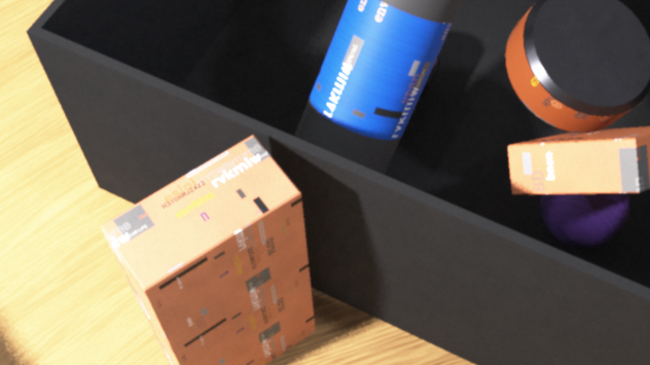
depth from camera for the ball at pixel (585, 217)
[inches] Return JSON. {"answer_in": 23.1}
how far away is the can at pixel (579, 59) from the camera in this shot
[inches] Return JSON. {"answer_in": 21.3}
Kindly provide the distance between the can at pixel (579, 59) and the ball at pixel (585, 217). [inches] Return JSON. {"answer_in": 4.1}
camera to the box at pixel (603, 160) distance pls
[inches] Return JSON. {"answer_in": 19.5}
